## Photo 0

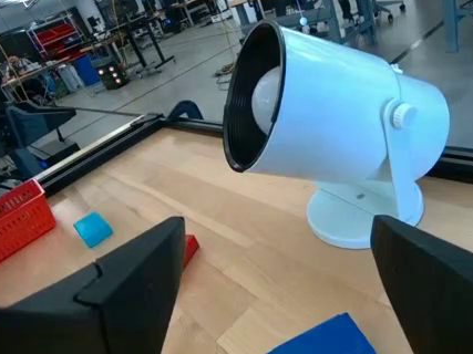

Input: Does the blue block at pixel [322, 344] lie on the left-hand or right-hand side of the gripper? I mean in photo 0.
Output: Right
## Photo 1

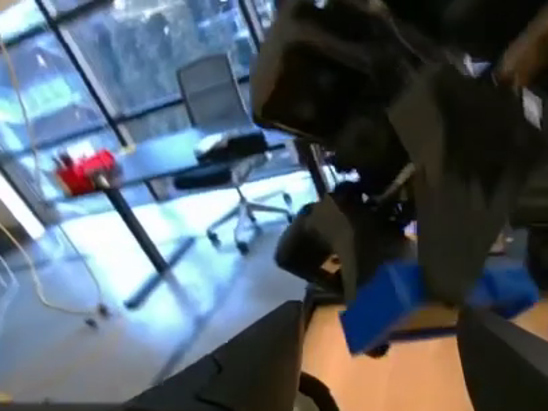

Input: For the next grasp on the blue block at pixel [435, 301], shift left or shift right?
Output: Right
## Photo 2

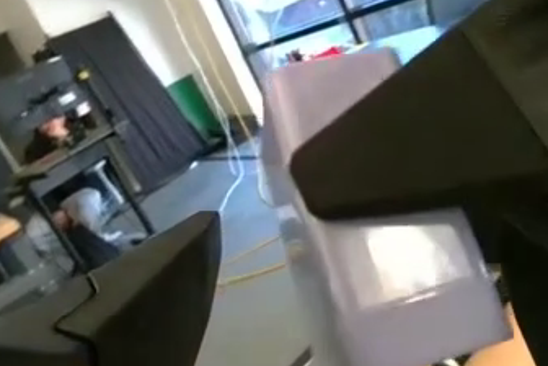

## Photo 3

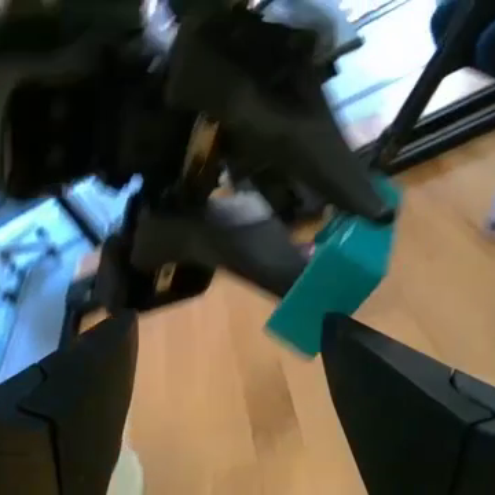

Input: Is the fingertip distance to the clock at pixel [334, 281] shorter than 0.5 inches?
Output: No
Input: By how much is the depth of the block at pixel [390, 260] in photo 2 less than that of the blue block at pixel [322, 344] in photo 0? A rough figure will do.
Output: 5 inches
